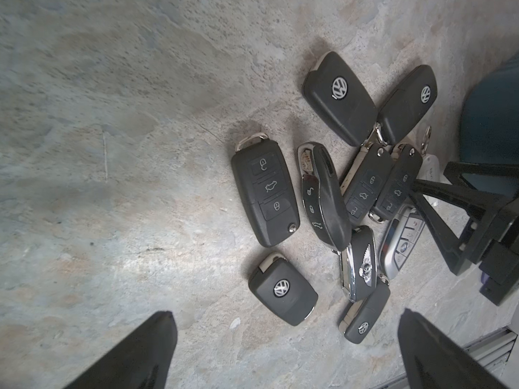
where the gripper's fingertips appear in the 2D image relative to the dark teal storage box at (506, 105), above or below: Below.
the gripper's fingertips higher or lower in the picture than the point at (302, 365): Higher.
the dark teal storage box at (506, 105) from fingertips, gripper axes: 19.6 centimeters right, 4.8 centimeters up, 16.0 centimeters forward.
